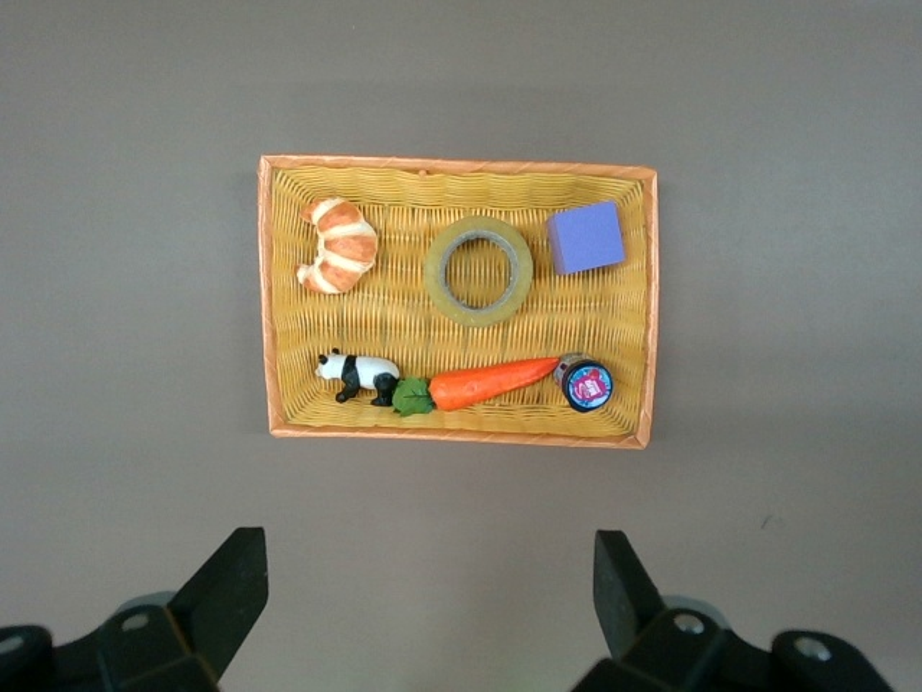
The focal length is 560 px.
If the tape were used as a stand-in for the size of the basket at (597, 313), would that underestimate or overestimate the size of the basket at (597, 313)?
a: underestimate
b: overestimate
a: underestimate
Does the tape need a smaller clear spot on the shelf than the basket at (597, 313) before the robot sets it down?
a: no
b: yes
b: yes
